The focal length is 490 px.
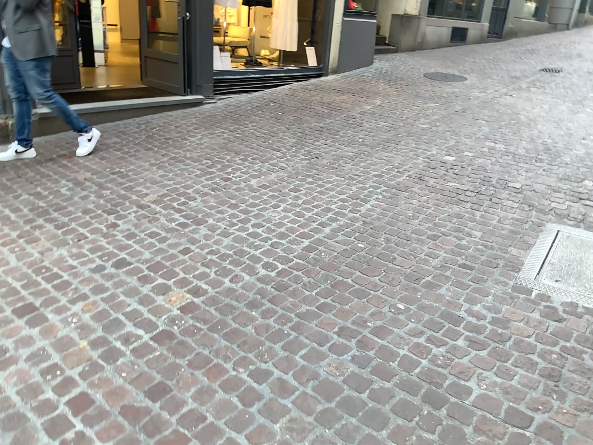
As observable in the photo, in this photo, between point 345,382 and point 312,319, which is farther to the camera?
point 312,319

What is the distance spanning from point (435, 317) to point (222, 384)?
41.2 inches

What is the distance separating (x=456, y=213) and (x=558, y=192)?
99cm

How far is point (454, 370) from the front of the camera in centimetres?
200

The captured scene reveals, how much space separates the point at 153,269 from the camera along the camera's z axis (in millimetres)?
2701

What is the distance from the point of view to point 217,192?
3701mm

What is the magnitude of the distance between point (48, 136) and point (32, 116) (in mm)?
540

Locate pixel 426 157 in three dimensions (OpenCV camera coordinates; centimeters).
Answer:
(124, -60, 454)

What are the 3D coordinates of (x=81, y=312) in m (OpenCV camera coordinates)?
(-1.00, 0.43, 2.34)

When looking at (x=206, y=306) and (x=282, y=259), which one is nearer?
(x=206, y=306)

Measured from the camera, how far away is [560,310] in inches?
93.4

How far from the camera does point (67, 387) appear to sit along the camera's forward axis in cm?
190

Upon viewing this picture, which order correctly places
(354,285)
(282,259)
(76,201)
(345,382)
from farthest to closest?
1. (76,201)
2. (282,259)
3. (354,285)
4. (345,382)

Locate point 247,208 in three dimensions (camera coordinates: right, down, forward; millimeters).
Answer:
(-307, -100, 3453)

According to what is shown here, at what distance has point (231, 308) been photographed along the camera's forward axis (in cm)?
238

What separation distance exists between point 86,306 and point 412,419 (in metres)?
1.59

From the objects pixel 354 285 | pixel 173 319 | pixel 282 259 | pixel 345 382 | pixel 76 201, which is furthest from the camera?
pixel 76 201

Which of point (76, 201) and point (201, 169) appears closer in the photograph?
point (76, 201)

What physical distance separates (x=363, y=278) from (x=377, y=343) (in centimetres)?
55

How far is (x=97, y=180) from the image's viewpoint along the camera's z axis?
12.7 feet

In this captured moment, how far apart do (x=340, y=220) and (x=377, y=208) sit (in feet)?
1.13

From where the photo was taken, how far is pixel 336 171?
4.17 metres

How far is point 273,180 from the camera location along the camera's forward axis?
394cm
